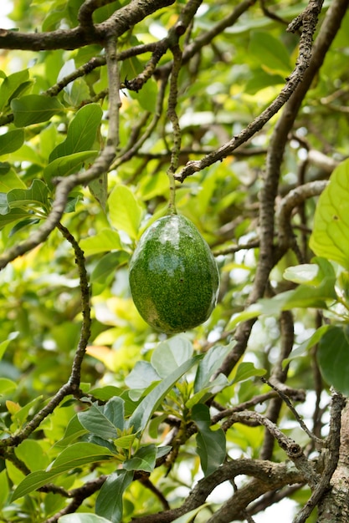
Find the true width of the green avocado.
94 mm
